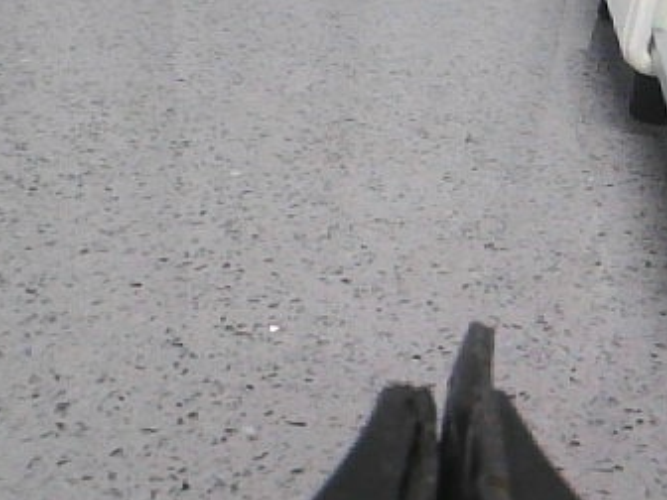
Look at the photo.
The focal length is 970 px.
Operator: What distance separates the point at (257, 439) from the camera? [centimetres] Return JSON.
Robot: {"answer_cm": 21.1}
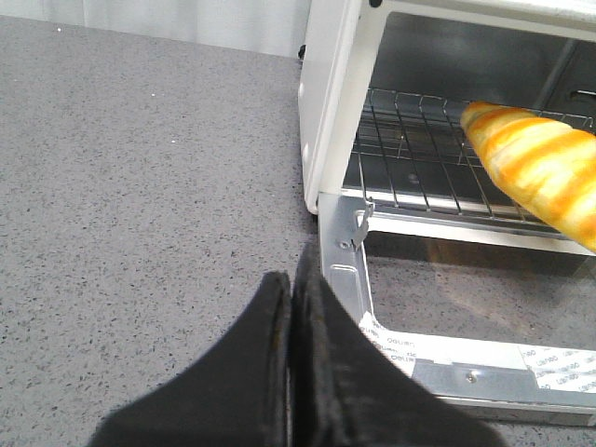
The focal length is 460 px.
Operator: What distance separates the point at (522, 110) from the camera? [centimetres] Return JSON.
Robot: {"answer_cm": 35.4}
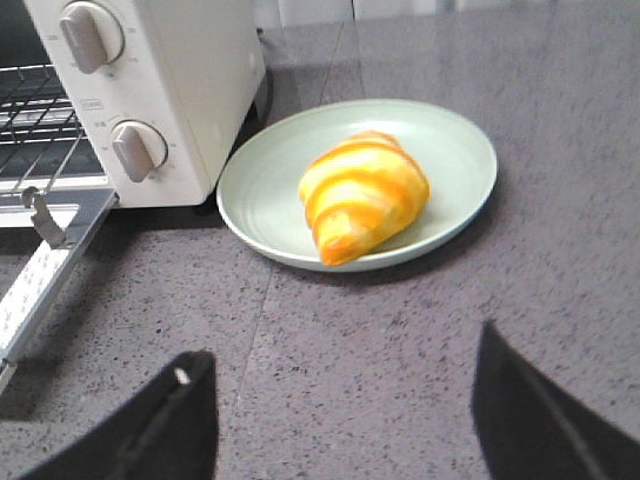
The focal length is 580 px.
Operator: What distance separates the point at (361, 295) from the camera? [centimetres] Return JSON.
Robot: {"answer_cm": 35.0}
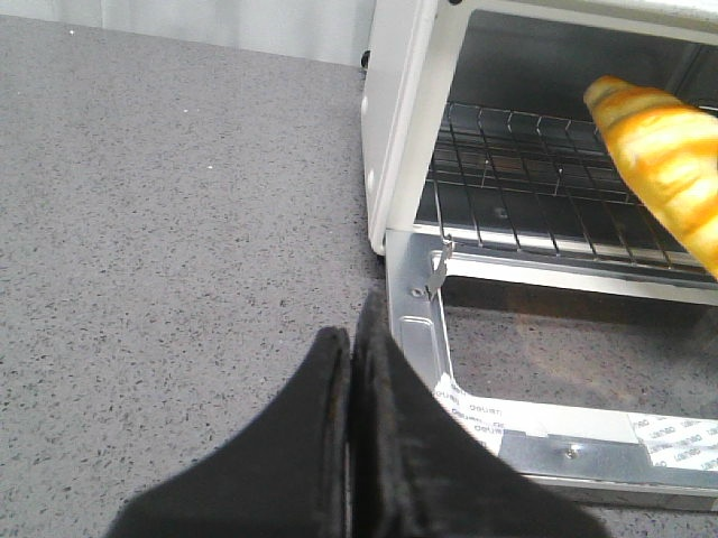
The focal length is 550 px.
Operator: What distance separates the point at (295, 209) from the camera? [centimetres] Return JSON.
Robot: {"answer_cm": 43.0}
